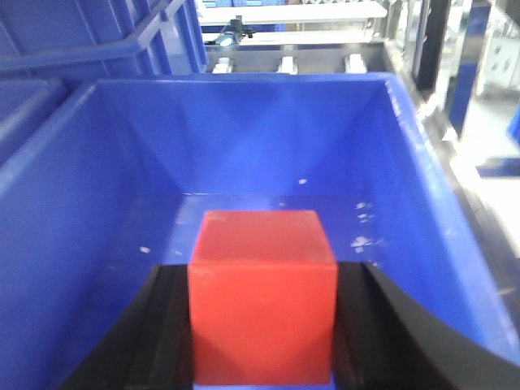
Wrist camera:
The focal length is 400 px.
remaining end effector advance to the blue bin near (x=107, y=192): 331 millimeters.
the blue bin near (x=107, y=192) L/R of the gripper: Left.
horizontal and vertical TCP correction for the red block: Right by 0 millimeters, then up by 18 millimeters.
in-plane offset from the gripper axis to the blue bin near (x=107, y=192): Left by 171 millimeters, then down by 109 millimeters.
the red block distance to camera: 94 millimeters.
